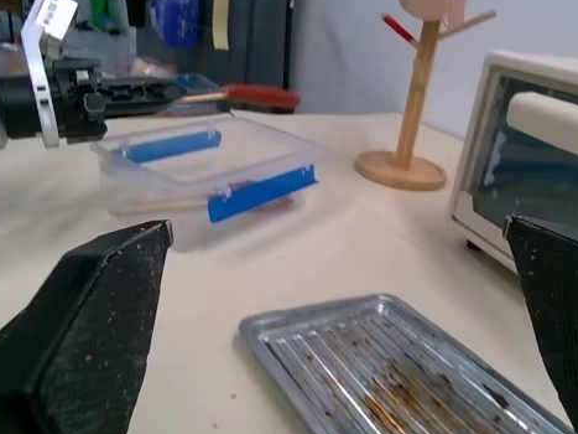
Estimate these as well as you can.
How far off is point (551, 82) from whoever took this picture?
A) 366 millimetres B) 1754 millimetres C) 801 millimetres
A
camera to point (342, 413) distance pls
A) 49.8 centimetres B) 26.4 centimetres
B
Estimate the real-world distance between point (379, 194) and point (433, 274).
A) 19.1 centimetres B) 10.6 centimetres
A
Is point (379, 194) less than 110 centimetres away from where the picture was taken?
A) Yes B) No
A
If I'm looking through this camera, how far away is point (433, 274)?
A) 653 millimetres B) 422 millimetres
B
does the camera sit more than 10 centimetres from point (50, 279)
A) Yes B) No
B
